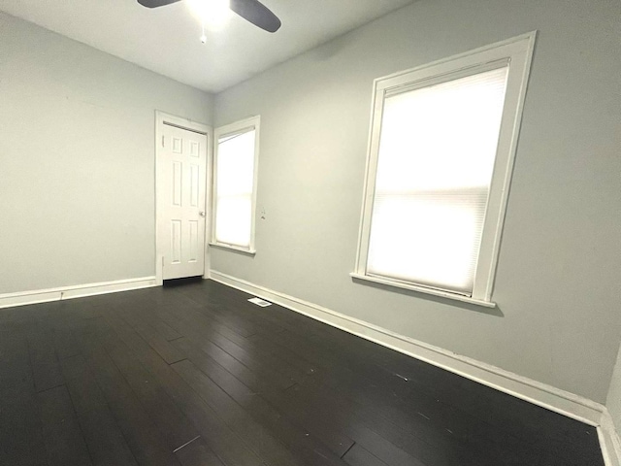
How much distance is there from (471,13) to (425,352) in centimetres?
242

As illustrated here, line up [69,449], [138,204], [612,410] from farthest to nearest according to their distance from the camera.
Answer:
[138,204]
[612,410]
[69,449]

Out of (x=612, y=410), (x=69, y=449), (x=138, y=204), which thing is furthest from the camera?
(x=138, y=204)

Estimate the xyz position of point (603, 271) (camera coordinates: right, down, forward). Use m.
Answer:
(1.58, 0.21, 1.27)

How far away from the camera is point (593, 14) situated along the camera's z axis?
1252 mm

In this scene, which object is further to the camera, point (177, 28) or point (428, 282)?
point (177, 28)

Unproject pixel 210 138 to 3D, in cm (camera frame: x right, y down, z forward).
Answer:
(-152, -144, 358)

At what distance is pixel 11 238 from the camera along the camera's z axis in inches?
90.3

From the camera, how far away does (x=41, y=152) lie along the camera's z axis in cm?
238

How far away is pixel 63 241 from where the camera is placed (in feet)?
8.41

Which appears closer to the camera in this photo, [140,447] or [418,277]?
[140,447]

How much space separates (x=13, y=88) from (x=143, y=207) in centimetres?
146

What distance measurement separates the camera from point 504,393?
4.94ft

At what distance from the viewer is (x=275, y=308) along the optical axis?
8.80ft

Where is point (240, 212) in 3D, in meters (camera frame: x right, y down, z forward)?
(-0.98, -0.29, 3.28)

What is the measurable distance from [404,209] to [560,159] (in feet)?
2.99

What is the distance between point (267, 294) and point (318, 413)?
1.79 metres

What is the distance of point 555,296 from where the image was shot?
54.4 inches

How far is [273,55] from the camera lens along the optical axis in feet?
8.38

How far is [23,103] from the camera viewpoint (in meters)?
2.27

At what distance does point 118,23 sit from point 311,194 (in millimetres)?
2378

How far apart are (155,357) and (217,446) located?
90cm
